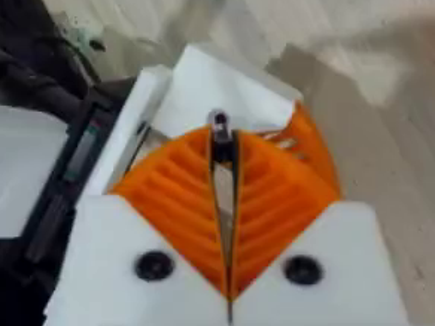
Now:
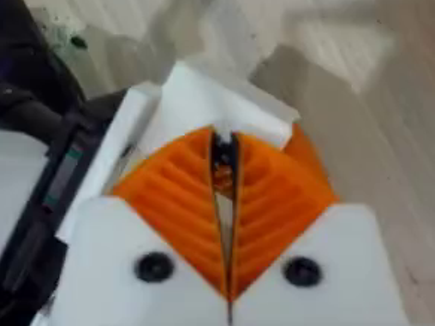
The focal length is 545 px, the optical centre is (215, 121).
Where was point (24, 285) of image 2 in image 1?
[45, 257]
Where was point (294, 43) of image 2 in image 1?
[302, 44]
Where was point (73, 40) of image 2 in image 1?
[92, 43]
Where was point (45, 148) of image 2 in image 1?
[65, 125]
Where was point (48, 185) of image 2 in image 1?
[68, 160]
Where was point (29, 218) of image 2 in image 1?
[51, 191]
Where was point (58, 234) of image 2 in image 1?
[79, 206]
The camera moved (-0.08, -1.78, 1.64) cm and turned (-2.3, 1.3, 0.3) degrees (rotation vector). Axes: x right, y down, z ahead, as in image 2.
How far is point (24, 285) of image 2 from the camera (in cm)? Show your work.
In image 1: (45, 257)
Lens distortion: small
With the camera's turn undone = (45, 257) rotated by (2.3, -1.3, -0.3) degrees = (34, 236)
Parallax in y = 236 - 285 = -49 px
Pixels from centre = 236 - 121 = 115 px
Depth = (focal length * move down - pixels from centre * move ahead) / parallax = (545 * (-1.78) - 115 * 1.64) / (-49) = (-970.1 - 188.6) / (-49) = -1158.7 / (-49) = 23.6 cm
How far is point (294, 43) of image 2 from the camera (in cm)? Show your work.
In image 1: (302, 44)
Lens distortion: small
With the camera's turn undone = (302, 44) rotated by (2.3, -1.3, -0.3) degrees = (289, 21)
Parallax in y = 21 - 43 = -22 px
Pixels from centre = 21 - 121 = -100 px
Depth = (focal length * move down - pixels from centre * move ahead) / parallax = (545 * (-1.78) - (-100) * 1.64) / (-22) = (-970.1 - (-164)) / (-22) = -806.1 / (-22) = 36.6 cm
